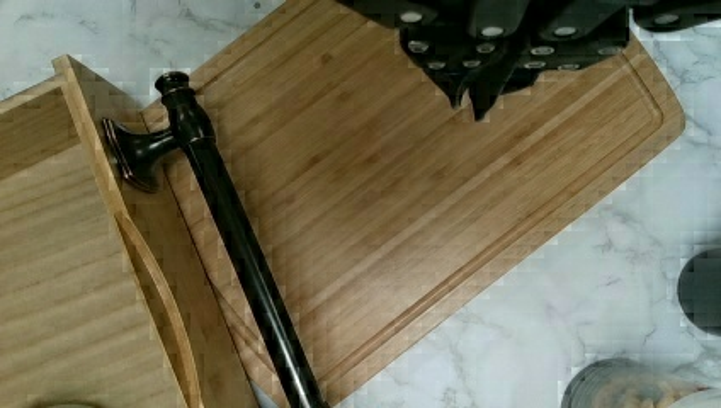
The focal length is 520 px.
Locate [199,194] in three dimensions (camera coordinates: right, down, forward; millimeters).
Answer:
(-142, -3, 443)

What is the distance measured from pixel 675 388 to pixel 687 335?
122mm

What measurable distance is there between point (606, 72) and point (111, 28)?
0.429 meters

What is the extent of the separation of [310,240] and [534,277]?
0.616ft

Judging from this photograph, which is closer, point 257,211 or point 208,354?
point 208,354

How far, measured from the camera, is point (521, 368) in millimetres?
427

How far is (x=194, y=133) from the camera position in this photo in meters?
0.378

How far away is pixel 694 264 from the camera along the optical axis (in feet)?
1.403

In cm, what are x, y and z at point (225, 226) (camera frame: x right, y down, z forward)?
(-9.9, 2.0, 36.4)

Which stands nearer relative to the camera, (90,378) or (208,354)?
(208,354)

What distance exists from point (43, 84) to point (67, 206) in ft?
0.390

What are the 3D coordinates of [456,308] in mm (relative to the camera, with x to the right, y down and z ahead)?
(71, 89, 425)

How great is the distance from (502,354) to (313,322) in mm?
156

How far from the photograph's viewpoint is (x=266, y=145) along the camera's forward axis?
0.443m

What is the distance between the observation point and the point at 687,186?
0.436m

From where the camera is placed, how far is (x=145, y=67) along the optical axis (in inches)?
18.19

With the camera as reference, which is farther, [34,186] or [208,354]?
[34,186]

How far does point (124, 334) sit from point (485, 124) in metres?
0.338

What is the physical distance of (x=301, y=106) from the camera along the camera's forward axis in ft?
1.458

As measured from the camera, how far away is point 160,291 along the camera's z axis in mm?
350

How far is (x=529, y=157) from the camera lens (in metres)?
0.432
